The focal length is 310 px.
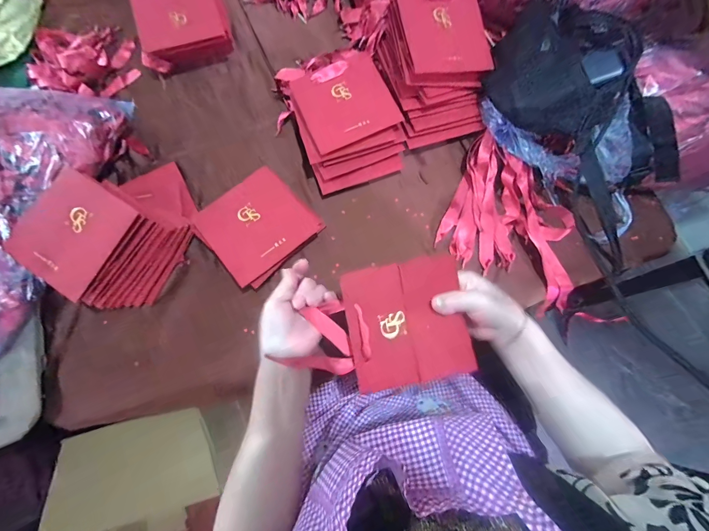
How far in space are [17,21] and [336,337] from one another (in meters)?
0.905

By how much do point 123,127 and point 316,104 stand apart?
339 millimetres

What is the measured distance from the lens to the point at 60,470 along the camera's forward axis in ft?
1.982

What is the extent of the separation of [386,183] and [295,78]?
8.82 inches

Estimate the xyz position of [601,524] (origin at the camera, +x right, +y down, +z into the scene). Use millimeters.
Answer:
(189, 199, 235)

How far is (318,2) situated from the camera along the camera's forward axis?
2.006 ft

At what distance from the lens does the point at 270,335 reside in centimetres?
34.7

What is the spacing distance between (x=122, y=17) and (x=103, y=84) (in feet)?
0.516

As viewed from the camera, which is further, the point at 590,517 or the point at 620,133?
the point at 620,133

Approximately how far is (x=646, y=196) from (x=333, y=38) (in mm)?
646

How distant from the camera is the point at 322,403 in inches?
17.70

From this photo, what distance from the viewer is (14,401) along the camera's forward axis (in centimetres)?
40.6

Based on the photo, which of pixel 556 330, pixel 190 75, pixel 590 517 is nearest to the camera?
pixel 590 517

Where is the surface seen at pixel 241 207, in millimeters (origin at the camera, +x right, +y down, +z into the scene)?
(-170, -87, 462)

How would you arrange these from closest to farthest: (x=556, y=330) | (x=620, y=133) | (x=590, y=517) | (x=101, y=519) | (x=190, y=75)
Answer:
(x=590, y=517) → (x=620, y=133) → (x=190, y=75) → (x=101, y=519) → (x=556, y=330)

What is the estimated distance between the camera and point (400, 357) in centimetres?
35.2

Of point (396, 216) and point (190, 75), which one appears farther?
point (190, 75)

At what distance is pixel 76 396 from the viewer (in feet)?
1.364

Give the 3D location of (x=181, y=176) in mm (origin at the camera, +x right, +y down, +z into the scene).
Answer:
(-290, -150, 515)

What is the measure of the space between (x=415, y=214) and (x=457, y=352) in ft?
0.746

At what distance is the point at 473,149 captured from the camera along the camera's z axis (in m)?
0.508

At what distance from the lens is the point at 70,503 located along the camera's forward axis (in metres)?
0.610

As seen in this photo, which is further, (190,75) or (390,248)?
(190,75)
